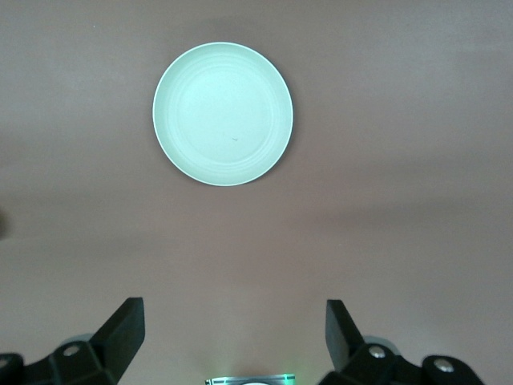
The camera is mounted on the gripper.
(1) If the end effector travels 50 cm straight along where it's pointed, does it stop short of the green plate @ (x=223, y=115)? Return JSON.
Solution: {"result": false}
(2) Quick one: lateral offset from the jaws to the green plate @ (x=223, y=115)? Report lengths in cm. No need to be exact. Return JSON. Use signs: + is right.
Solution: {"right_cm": -4}
